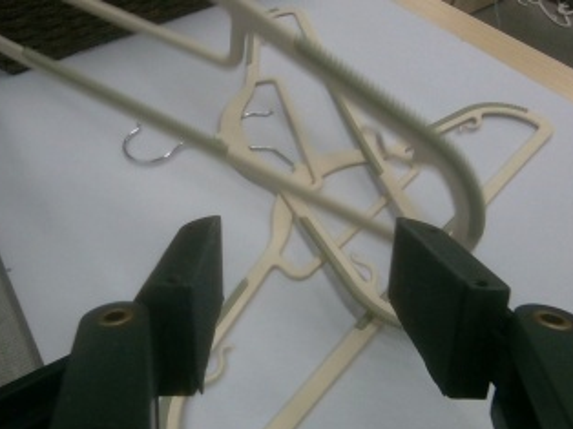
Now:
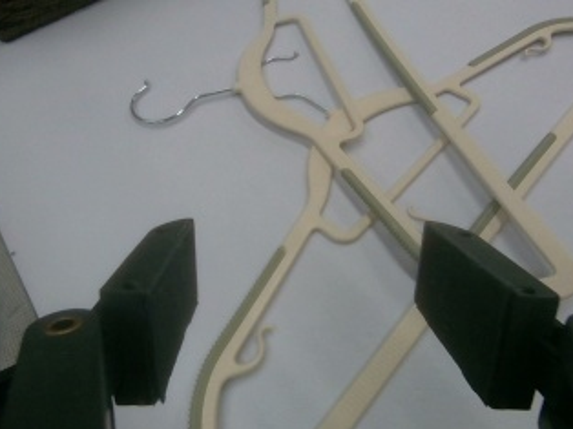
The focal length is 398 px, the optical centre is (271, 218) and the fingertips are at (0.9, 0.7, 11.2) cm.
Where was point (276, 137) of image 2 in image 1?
[248, 184]
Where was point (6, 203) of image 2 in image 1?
[4, 222]
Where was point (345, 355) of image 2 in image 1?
[290, 372]
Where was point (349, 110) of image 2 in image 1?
[311, 165]
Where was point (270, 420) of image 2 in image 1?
[225, 424]
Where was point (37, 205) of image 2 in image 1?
[33, 227]
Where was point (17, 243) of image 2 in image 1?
[13, 260]
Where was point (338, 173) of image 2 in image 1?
[297, 220]
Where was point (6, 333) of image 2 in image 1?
out of view
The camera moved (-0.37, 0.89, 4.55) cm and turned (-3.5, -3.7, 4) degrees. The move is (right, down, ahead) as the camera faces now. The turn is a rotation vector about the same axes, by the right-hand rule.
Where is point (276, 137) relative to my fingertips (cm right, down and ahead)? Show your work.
Match in image 1: (248, 184)
Lens distortion: small
Corrected for the turn = (248, 184) rotated by (3.5, 3.7, -4) degrees = (270, 160)
Disparity in y = 160 - 137 = 23 px
Pixels from centre = 160 - 218 = -58 px
Depth = (focal length · move down - pixels from centre · move ahead) / disparity = (398 · 0.89 - (-58) · 4.55) / 23 = (354.22 - (-263.9)) / 23 = 618.12 / 23 = 26.9 cm
Right of the camera = (x - centre x) · depth / focal length = (276 - 271) · 26.9 / 398 = 0.3 cm
Down from the camera = (y - centre y) · depth / focal length = (137 - 218) · 26.9 / 398 = -5.5 cm
Offset = (right, down, depth) - fingertips = (0.3, -5.5, 26.9) - (0.9, 0.7, 11.2) = (-0.6, -6.2, 15.7) cm
Between the fingers? no
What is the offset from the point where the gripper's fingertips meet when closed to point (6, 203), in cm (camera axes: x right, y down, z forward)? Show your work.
Match in image 1: (4, 222)
Lens distortion: small
Corrected for the turn = (4, 222) rotated by (3.5, 3.7, -4) degrees = (40, 215)
Disparity in x = 40 - 6 = 34 px
Pixels from centre = 40 - 271 = -231 px
Depth = (focal length · move right - pixels from centre · move ahead) / disparity = (398 · (-0.37) - (-231) · 4.55) / 34 = (-147.26 - (-1051.05)) / 34 = 903.79 / 34 = 26.6 cm
Right of the camera ≈ -17.9 cm
Down from the camera ≈ -1.0 cm
Offset = (right, down, depth) - fingertips = (-17.9, -1.0, 26.6) - (0.9, 0.7, 11.2) = (-18.8, -1.7, 15.4) cm
Between the fingers? no
